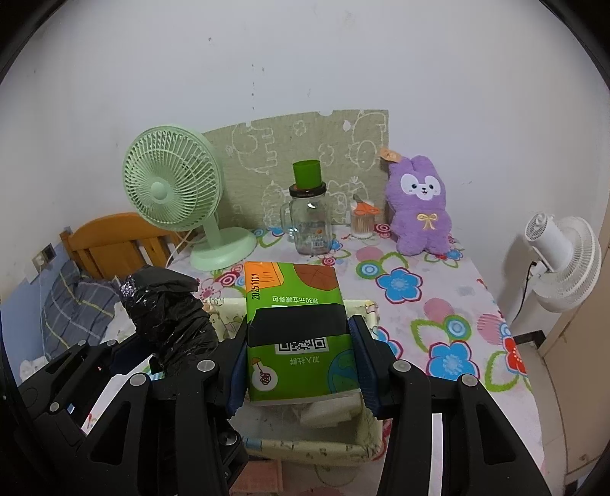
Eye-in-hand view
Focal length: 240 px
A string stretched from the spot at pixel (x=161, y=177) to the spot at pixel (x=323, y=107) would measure 35.9 centimeters.
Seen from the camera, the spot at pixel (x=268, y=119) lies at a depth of 46.3 centimeters.
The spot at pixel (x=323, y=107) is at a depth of 43.2 centimeters.
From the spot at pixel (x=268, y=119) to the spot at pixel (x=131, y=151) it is 30.5 centimeters.
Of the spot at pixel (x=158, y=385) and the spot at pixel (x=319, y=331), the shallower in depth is the spot at pixel (x=158, y=385).
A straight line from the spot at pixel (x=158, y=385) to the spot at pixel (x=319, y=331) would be 7.2 centimeters long.
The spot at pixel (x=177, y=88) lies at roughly 41.3 centimeters from the camera.
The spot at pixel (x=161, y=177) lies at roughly 32.5 centimeters from the camera.
